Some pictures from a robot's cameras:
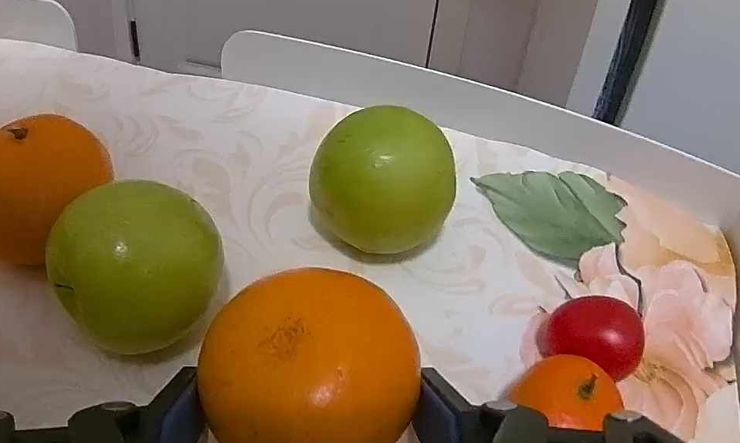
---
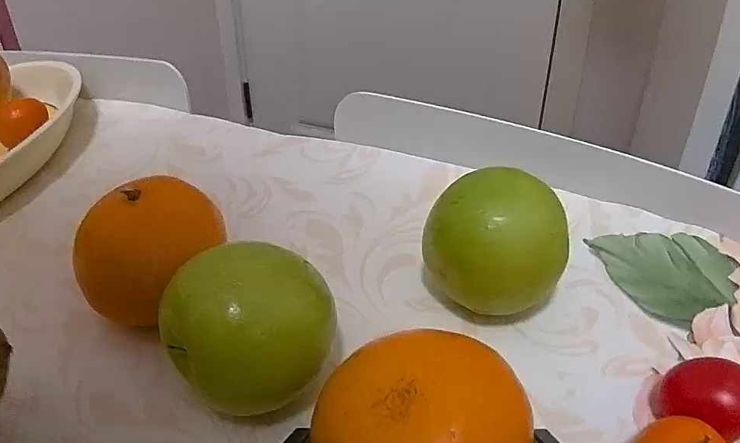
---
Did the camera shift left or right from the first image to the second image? left
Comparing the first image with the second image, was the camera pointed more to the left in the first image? no
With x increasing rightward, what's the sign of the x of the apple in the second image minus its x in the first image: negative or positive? positive
